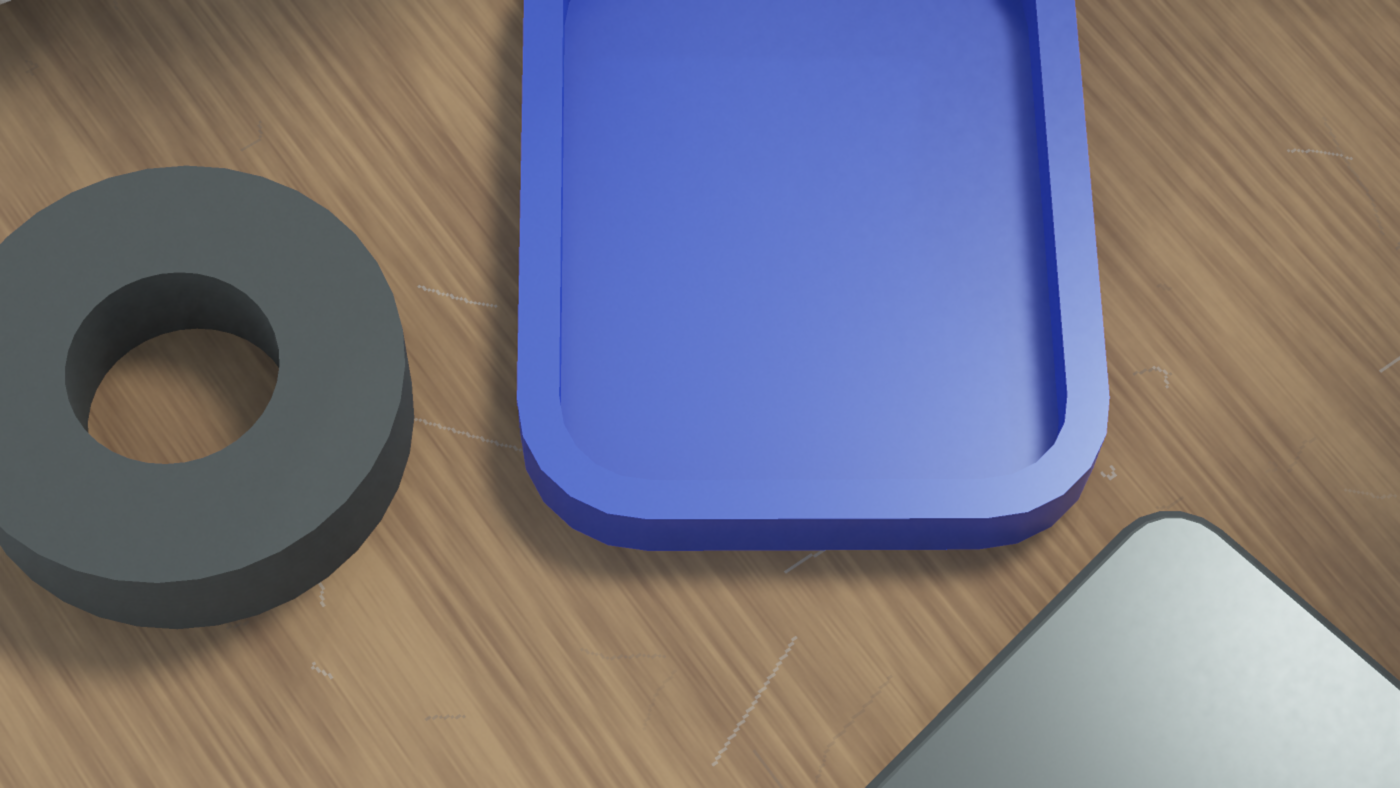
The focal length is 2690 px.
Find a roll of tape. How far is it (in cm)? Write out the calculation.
Pixel: (242, 495)
Opposite edges: (207, 167), (207, 626)
Size in pixels = 626 - 167 = 459 px
Physical size ≈ 7.2 cm
Distance = focal length * physical size / size in pixels = 2690 * 7.2 / 459 = 42.2 cm
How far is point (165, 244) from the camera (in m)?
0.41
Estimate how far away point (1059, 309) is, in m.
0.42
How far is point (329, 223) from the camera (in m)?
0.41
